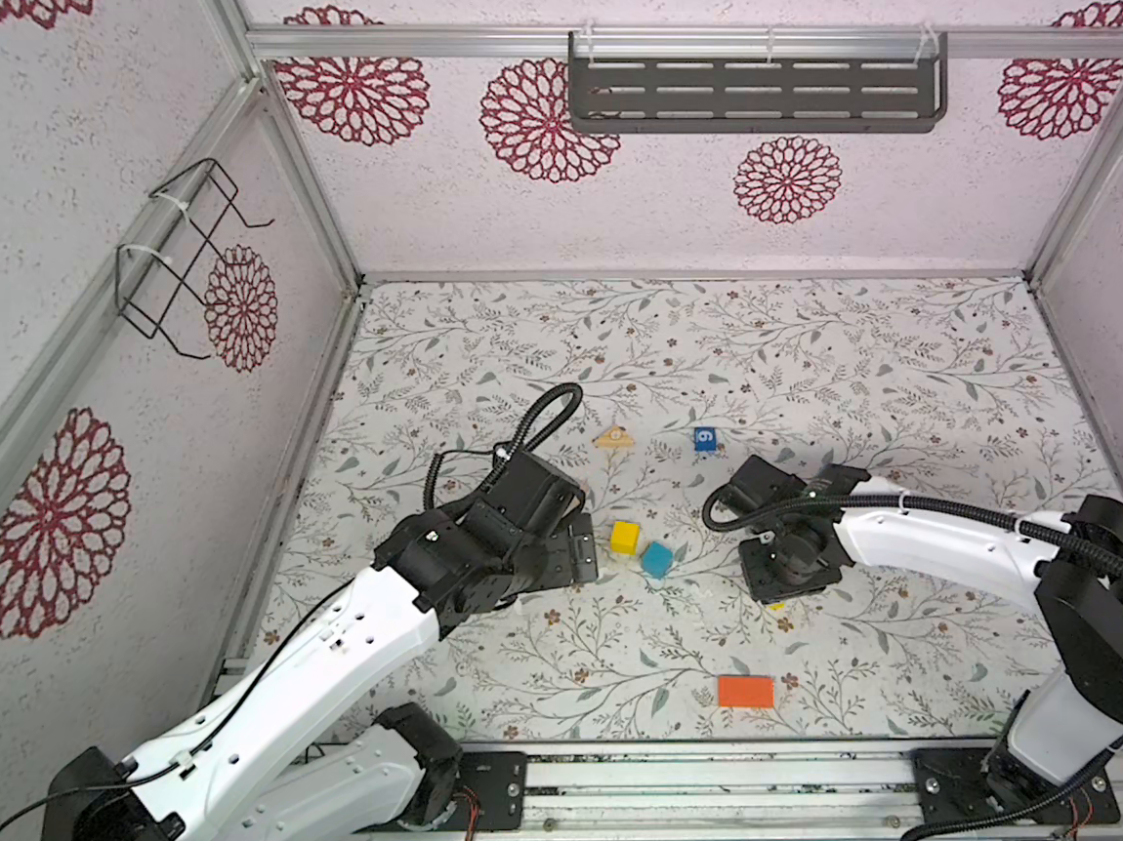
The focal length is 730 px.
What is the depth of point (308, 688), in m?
0.455
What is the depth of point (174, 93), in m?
0.841
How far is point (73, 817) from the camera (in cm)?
39.4
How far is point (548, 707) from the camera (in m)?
0.812
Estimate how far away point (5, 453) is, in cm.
58.6
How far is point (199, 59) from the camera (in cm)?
89.8
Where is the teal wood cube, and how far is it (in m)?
(656, 559), 0.924 m
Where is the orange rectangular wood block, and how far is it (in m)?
(732, 691), 0.820 m
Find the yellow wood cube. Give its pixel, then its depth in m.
(625, 537), 0.913 m
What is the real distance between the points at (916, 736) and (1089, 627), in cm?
43.3
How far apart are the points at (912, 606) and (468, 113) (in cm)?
88.8
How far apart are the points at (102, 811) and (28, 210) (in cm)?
50.3
